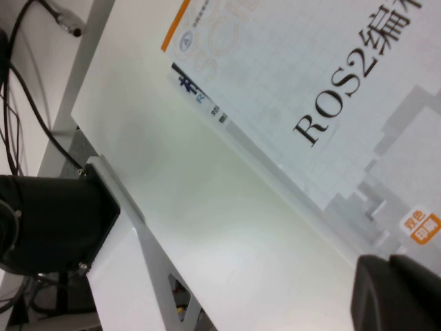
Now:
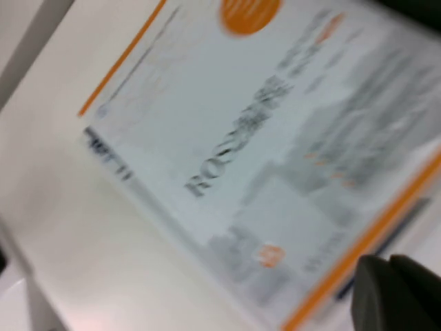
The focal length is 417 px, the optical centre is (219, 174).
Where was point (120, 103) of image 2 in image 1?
[205, 27]
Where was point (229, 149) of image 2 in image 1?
[353, 75]
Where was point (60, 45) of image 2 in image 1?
out of view
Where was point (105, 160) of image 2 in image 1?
[197, 99]
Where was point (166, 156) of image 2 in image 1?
[266, 92]
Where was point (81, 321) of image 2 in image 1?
[195, 274]
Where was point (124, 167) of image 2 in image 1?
[218, 107]
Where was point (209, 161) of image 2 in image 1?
[324, 93]
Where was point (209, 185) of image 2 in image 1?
[327, 128]
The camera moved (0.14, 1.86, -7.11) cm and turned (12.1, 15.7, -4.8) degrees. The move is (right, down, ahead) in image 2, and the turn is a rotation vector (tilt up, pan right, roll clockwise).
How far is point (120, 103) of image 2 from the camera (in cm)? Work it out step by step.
In image 1: (205, 27)
Lens distortion: small
Corrected for the turn = (205, 27) rotated by (-12.1, -15.7, 4.8) degrees = (99, 111)
Shift in x = 99 - 120 = -21 px
Pixels from centre = 99 - 219 = -120 px
Depth = (focal length · move right - pixels from centre · move ahead) / shift = (417 · 0.14 - (-120) · (-7.11)) / (-21) = (58.38 - 853.2) / (-21) = -794.82 / (-21) = 37.8 cm
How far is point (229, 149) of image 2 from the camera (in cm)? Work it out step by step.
In image 1: (353, 75)
Lens distortion: small
Corrected for the turn = (353, 75) rotated by (-12.1, -15.7, 4.8) degrees = (236, 174)
Shift in y = 174 - 149 = 25 px
Pixels from centre = 174 - 174 = 0 px
Depth = (focal length · move down - pixels from centre · move ahead) / shift = (417 · 1.86 - 0 · (-7.11)) / 25 = (775.62 - 0) / 25 = 775.62 / 25 = 31.0 cm
